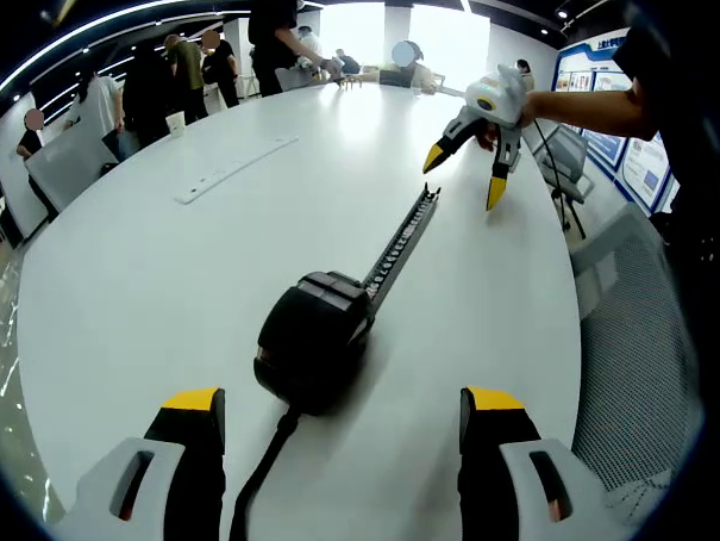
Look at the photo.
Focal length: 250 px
Prompt: Estimate how far from the lens pixel (x=502, y=451) is.
A. 3.4 cm
B. 6.1 cm
C. 1.9 cm
Response: B. 6.1 cm

Prompt: By what amount is pixel (x=421, y=97) deeper than pixel (x=240, y=225)?
A. 83.7 cm
B. 173.3 cm
Response: A. 83.7 cm

Prompt: What's the depth of pixel (x=196, y=400) in this frame?
A. 18.3 cm
B. 12.0 cm
C. 7.8 cm
Response: C. 7.8 cm

